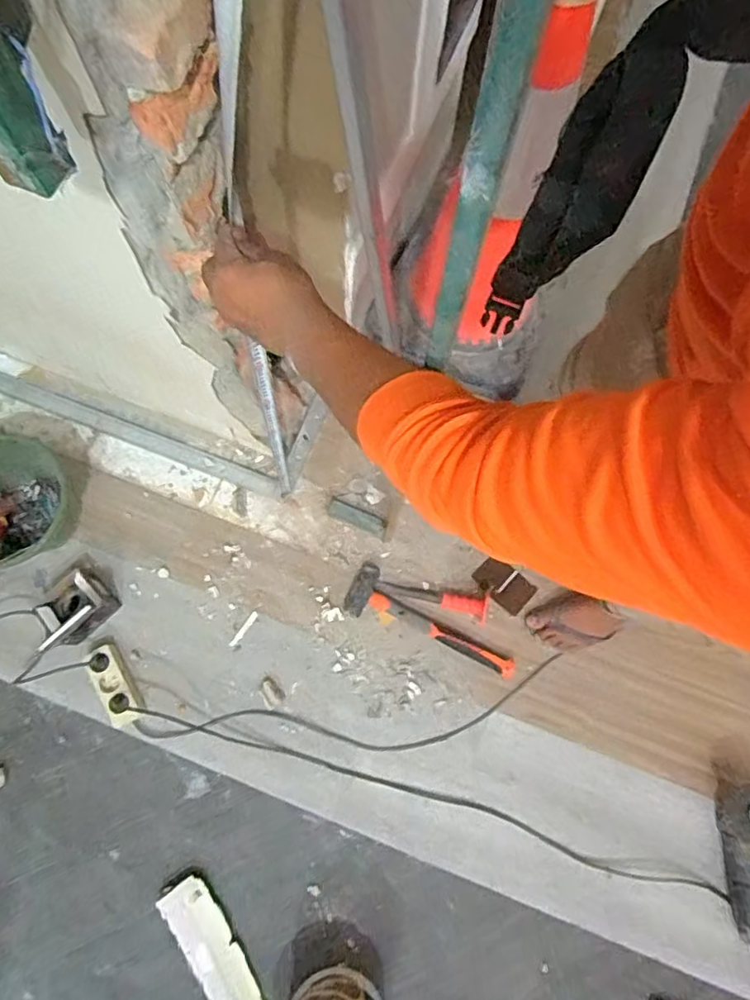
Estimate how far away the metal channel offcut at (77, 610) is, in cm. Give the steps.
Opposite edges: (36, 650), (108, 586)
Actual size ≈ 18.3 cm
Size in the image = √((108 − 36)² + (650 − 586)²) = 96 px
Focal length ≈ 580 px
Distance = focal length × actual size / size in the image = 580 × 18.3 / 96 = 110.6 cm
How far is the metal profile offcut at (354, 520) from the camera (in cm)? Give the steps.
Opposite edges: (327, 504), (386, 528)
Actual size ≈ 13.6 cm
Size in the image = √((386 − 327)² + (528 − 504)²) = 64 px
Distance = focal length × actual size / size in the image = 580 × 13.6 / 64 = 123.2 cm
